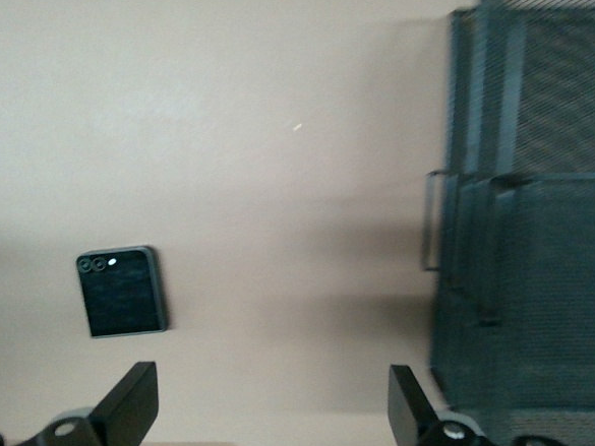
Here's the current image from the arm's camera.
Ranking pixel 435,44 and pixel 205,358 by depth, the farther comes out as pixel 205,358.
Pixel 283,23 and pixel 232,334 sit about 289 millimetres from each other.
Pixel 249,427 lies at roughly 397 millimetres from the camera.
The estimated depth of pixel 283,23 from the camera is 342 millimetres.
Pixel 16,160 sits 370 millimetres from the camera.
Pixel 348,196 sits 359 millimetres from the camera.
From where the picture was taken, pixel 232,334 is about 384 millimetres away.
